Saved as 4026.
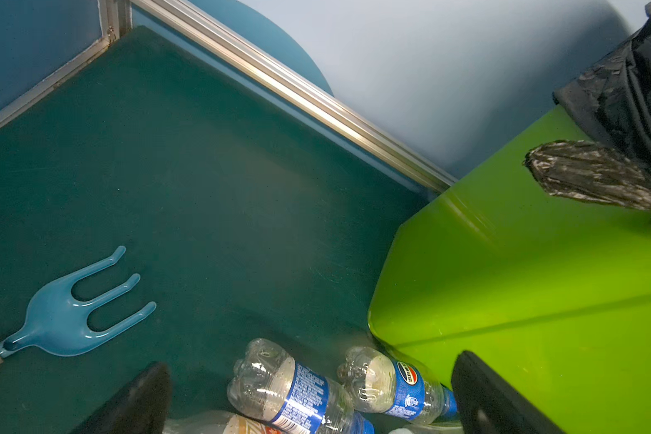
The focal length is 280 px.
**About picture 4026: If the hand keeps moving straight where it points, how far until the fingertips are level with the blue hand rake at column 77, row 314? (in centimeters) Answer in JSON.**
{"answer_cm": 13.0}

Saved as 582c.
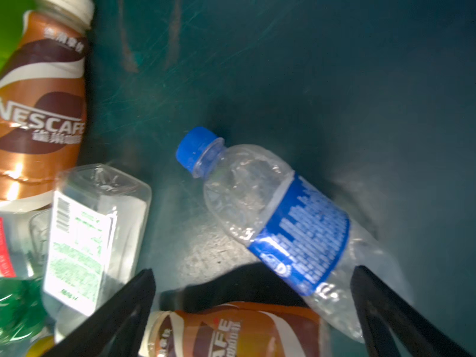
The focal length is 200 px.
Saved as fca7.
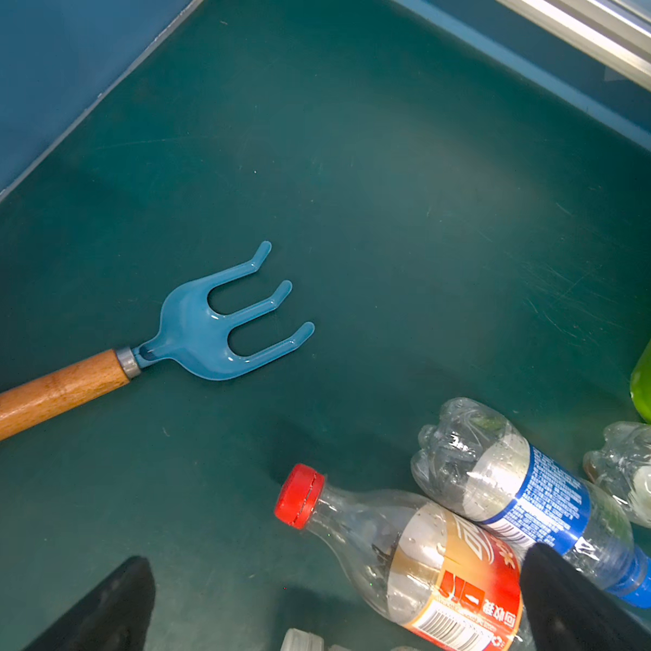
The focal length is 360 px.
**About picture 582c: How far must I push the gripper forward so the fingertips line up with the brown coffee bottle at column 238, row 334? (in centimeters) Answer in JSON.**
{"answer_cm": 2.1}

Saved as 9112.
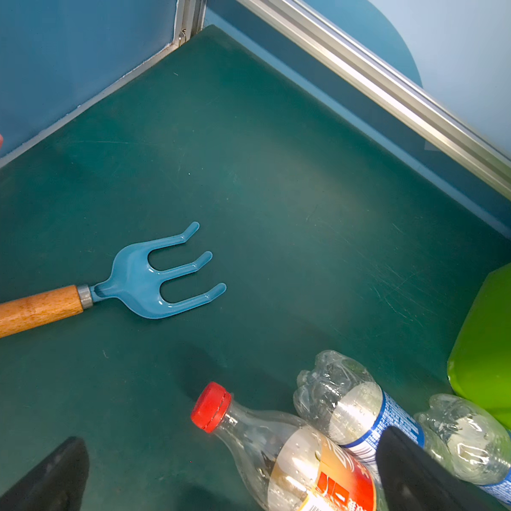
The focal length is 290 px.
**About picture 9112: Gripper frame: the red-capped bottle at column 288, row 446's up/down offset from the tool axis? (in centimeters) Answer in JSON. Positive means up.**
{"up_cm": -9.0}

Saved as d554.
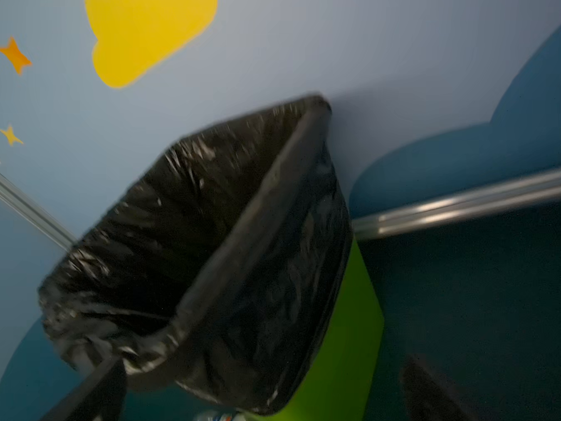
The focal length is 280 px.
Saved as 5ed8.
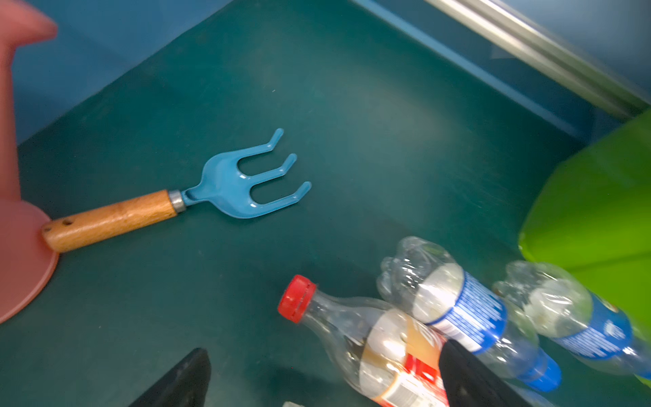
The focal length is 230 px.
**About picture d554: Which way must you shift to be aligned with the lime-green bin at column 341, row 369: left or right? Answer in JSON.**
{"answer": "right"}

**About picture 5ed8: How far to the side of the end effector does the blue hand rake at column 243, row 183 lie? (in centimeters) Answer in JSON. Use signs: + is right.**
{"right_cm": -7.2}

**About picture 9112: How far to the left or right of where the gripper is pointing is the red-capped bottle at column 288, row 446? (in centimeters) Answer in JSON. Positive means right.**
{"right_cm": 4.2}

